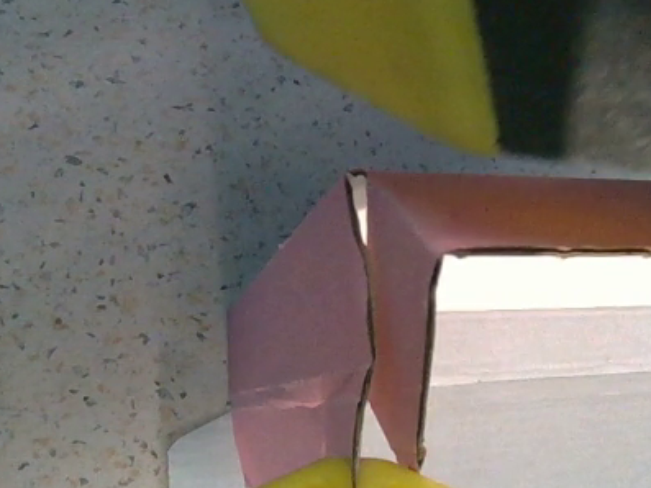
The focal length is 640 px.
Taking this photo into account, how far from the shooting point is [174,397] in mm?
198

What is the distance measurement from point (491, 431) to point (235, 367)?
84 mm

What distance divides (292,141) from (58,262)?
8.8cm

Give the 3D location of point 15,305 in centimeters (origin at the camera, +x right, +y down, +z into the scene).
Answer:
(-9.2, 1.8, 19.1)

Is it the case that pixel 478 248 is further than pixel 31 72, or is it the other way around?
pixel 31 72

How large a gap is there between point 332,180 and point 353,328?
138 millimetres

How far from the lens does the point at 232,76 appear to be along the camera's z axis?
0.747 feet

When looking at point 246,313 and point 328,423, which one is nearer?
point 328,423

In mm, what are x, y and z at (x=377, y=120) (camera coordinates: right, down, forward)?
(20, -46, 241)

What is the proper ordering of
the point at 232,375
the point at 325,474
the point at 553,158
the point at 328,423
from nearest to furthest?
the point at 553,158, the point at 325,474, the point at 328,423, the point at 232,375

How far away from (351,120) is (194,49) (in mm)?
61

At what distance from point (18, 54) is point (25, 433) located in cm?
11.8

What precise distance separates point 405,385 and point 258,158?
0.495 feet

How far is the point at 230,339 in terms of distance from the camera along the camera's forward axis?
20.2 centimetres

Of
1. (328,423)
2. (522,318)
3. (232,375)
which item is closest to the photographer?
(328,423)

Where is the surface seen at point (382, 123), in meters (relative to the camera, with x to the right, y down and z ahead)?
(0.022, -0.045, 0.241)

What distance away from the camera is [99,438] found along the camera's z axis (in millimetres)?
189

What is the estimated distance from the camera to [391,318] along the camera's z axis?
87 mm

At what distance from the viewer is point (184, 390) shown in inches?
7.83

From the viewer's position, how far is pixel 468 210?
0.284ft

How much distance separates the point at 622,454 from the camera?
8.38 inches

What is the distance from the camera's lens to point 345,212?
0.099 metres

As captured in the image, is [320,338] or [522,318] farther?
[522,318]
